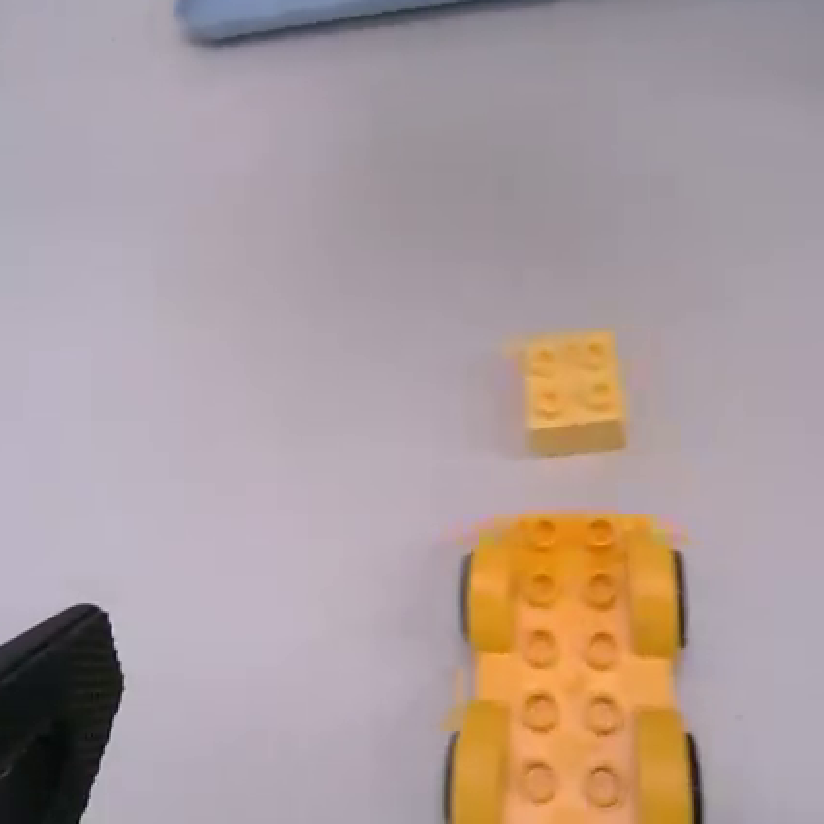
1. Does aligning the hand with the pale yellow studded block at pixel <572, 386> involve moving right? (Y/N)
Y
2. what's the forward distance to the pale yellow studded block at pixel <572, 386> from the fingertips along the gripper's pointing direction
I need it in cm.
15.5 cm.
